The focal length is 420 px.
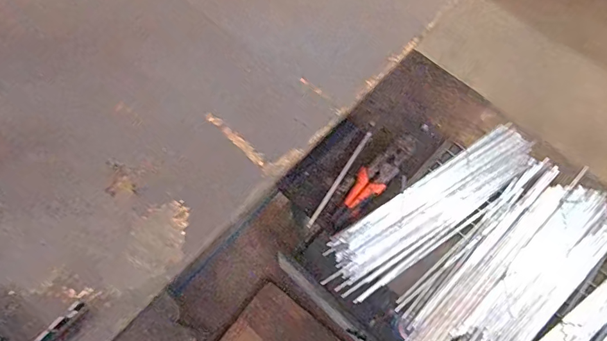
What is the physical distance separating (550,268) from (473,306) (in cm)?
13.5

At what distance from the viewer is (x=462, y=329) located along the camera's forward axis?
0.610 meters

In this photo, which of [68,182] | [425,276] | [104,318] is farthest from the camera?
[425,276]

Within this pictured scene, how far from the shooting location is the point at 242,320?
132.0 cm

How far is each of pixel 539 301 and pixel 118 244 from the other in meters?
0.599

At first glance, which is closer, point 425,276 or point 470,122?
point 425,276

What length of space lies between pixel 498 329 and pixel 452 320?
0.065 m

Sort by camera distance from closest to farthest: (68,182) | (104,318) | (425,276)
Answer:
(104,318)
(68,182)
(425,276)

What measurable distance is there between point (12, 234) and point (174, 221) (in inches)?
8.39

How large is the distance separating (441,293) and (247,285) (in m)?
0.825

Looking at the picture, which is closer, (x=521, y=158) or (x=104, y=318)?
(x=104, y=318)

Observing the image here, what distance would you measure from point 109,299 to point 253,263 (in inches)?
33.96

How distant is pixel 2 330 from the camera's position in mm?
488

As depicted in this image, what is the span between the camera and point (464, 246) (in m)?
0.663

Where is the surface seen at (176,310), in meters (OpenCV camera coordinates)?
(-0.362, 0.399, 1.204)

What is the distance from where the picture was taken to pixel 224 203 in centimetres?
54.7

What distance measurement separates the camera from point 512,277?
63.4cm

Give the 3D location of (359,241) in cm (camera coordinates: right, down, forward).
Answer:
(8.7, 11.1, 65.9)

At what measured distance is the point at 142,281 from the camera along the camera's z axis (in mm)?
513

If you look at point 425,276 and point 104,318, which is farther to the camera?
point 425,276

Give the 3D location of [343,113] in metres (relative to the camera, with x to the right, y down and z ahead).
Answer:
(0.056, -0.080, 0.593)

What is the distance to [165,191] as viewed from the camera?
553mm

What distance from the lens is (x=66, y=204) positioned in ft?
1.854
